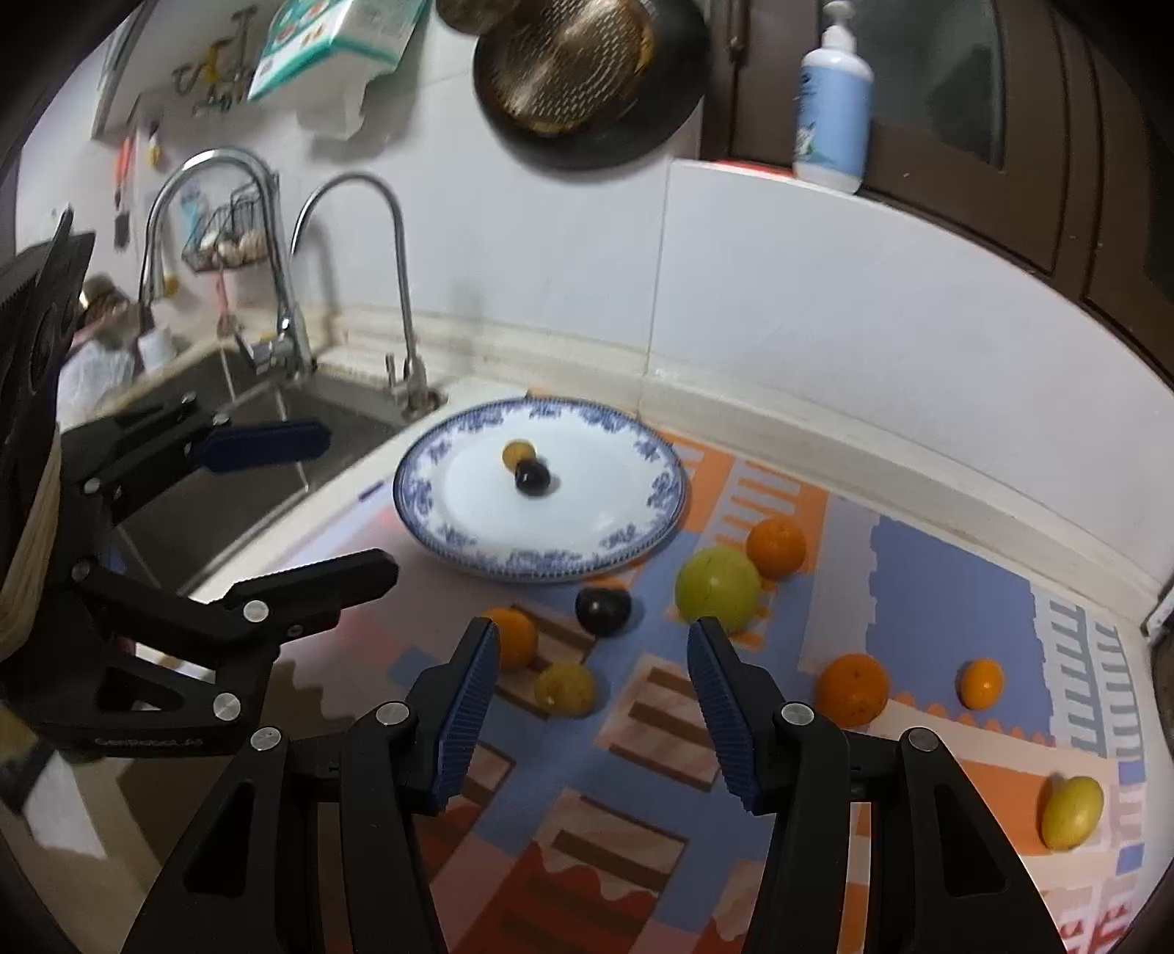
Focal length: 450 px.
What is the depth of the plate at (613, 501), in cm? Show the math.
True span ≈ 21.3 cm
Edges: (392, 489), (687, 489)
Apparent span = 687 − 392 = 295 px
Depth = focal length × true span ÷ apparent span = 450 × 21.3 ÷ 295 = 32.5 cm
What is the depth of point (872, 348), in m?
0.299
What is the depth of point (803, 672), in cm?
22.3
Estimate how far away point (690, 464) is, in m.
0.367
